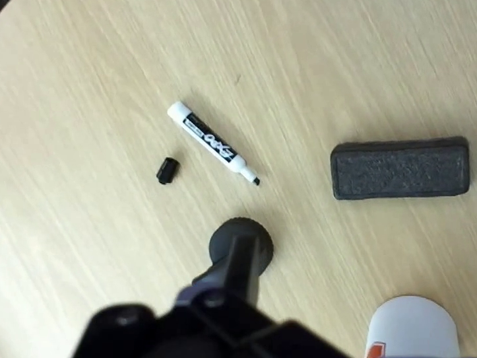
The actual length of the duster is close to 12.3 cm.
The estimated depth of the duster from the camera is 44.2 cm.
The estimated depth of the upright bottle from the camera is 45.0 cm.
